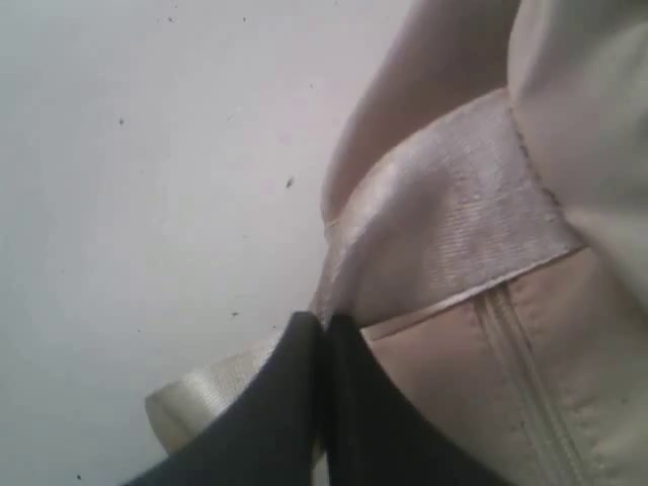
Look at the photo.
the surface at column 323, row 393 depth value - 10.4 cm
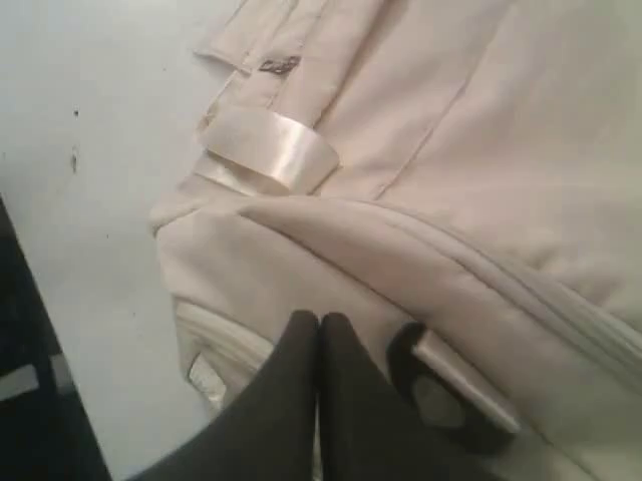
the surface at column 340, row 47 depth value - 34.9 cm
